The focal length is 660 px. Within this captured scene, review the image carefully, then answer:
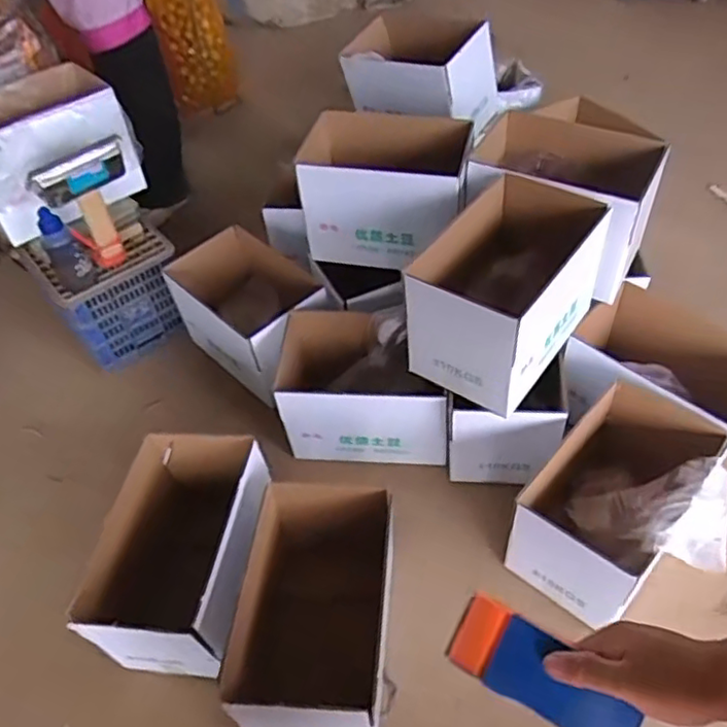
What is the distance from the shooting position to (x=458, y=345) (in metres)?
1.322

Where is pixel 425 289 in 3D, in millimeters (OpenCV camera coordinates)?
(120, -141, 1264)

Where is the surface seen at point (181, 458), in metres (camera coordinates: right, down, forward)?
(-0.392, 0.206, 1.438)

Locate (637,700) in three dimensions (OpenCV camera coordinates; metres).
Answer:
(0.192, 0.236, 0.460)

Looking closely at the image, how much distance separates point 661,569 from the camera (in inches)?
57.07

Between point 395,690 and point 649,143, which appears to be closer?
point 395,690

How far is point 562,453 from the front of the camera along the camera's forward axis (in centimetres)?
140.2

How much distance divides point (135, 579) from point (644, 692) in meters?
1.198

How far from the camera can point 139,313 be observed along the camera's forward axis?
1.940m

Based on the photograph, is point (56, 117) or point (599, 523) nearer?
point (599, 523)

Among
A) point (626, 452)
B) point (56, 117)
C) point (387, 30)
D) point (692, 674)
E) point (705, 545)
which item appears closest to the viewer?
point (692, 674)

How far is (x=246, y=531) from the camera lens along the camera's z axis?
1.283 m

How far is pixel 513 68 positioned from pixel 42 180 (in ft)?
5.688

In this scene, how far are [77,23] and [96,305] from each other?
3.170 feet

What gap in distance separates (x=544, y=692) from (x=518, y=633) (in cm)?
4.5

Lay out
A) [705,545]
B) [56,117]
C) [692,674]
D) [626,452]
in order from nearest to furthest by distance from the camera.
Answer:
[692,674] → [705,545] → [626,452] → [56,117]

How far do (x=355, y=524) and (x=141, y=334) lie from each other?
1.007 metres

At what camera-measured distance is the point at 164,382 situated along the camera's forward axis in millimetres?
2019

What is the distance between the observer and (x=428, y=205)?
154.4 cm

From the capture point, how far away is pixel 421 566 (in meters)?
1.486

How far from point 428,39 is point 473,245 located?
952 millimetres

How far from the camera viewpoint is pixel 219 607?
120.5cm

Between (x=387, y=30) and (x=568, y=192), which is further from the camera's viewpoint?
(x=387, y=30)
